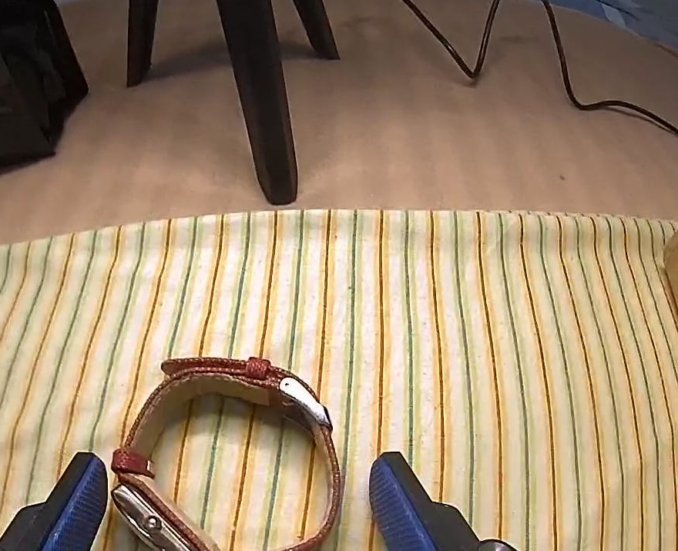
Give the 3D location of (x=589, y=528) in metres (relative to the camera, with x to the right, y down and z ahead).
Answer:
(0.082, 0.071, 0.116)

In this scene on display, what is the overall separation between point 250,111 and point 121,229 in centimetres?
6.6

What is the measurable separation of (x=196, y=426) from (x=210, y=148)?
0.125m

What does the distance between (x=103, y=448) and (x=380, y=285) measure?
0.102 meters

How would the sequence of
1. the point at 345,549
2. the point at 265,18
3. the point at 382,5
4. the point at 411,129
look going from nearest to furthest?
the point at 345,549, the point at 265,18, the point at 411,129, the point at 382,5

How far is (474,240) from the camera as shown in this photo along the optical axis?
0.171 meters

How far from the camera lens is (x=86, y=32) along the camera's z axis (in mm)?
273

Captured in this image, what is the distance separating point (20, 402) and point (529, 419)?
162mm

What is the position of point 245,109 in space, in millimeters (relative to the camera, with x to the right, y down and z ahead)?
(-34, -65, 174)

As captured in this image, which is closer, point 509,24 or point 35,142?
point 35,142

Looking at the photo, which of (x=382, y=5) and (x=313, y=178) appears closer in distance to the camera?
(x=313, y=178)

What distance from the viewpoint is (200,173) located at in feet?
0.623

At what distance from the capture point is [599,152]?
0.220m

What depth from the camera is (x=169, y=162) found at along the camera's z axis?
19.2 cm

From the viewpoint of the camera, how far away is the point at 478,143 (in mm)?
211

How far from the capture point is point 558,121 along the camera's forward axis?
0.758ft

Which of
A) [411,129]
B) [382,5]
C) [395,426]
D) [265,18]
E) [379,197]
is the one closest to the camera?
[395,426]

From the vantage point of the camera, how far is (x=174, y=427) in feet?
0.410

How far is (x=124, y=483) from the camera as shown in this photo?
9.7cm

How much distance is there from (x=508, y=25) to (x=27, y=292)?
1.112 ft

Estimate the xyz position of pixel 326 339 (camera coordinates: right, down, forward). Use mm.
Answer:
(-4, 20, 145)

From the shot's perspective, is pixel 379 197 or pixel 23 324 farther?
pixel 379 197

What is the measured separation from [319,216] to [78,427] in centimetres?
10.8
